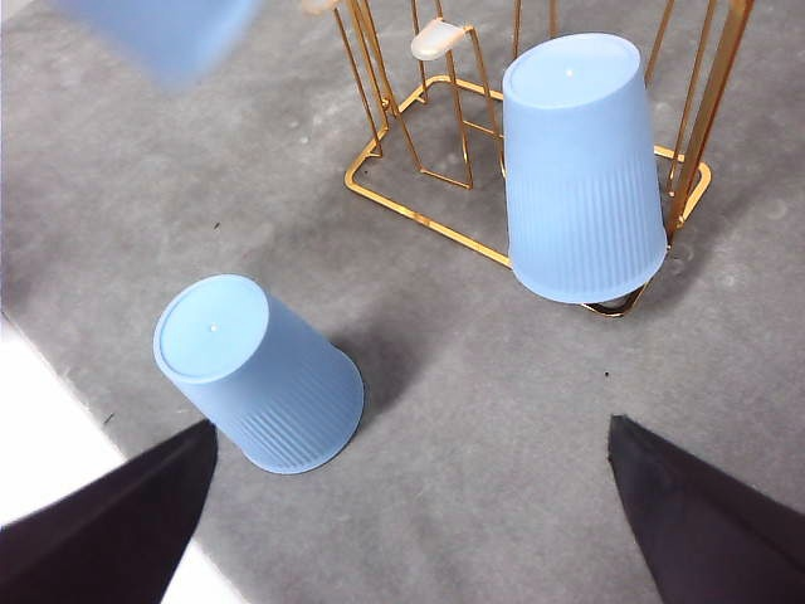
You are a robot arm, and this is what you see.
forward TCP travel left to the standing cup at [258, 374] (centimetres): 12.2
the standing cup at [258, 374] lateral side vs the fingertips: left
